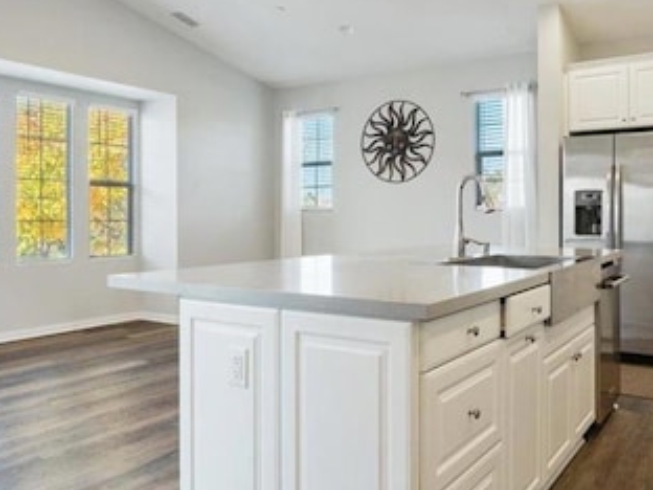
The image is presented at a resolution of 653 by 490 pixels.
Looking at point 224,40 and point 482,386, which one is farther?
point 224,40

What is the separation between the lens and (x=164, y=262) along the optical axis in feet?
22.1

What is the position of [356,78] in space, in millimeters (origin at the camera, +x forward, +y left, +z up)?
(7037, -351, 1897)

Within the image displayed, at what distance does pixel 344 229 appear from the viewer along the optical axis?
23.7 ft

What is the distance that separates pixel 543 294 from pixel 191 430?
1250mm

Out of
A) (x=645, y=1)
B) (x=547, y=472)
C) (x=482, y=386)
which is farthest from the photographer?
(x=645, y=1)

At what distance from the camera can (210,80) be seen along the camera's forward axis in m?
6.95

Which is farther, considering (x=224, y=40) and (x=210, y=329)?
(x=224, y=40)

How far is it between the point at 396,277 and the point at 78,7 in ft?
16.2

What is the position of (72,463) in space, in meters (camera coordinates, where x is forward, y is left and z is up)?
(2.91, 1.17, -1.00)

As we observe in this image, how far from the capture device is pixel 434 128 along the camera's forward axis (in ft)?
21.4

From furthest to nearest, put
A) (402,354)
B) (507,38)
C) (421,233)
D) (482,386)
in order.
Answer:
(421,233) → (507,38) → (482,386) → (402,354)

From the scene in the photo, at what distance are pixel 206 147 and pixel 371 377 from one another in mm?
5764

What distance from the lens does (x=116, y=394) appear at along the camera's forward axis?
4.02 meters

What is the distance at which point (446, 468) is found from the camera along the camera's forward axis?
1613 millimetres

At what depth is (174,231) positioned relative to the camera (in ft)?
21.8

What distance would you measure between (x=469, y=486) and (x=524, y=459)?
0.48 meters

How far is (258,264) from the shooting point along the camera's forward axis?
7.83ft

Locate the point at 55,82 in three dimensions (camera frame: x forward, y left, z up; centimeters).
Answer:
(591, 255, 154)

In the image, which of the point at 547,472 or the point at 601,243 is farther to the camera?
the point at 601,243

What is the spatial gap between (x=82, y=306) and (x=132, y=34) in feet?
9.05

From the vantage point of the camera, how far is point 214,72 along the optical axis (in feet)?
23.0

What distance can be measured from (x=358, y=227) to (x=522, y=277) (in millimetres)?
5142
